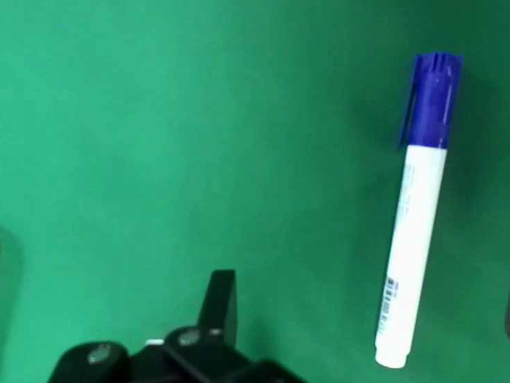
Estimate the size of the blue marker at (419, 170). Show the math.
Physical size ~ 13.2 cm
Endpoints: (386, 366), (439, 52)
Apparent size = sqrt((439 - 386)**2 + (366 - 52)**2) = 318 px
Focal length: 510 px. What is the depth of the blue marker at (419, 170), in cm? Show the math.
Distance = focal length * physical size / apparent size = 510 * 13.2 / 318 = 21.2 cm
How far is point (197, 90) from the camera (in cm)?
21.3
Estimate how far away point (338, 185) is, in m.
0.218
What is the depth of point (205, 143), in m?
0.216
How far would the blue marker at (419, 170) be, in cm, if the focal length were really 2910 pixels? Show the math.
Distance = focal length * physical size / apparent size = 2910 * 13.2 / 318 = 120.8 cm
